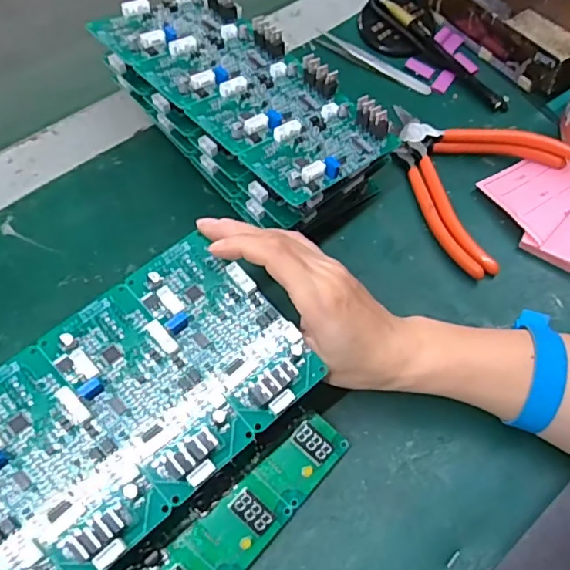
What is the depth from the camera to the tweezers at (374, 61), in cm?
47.6
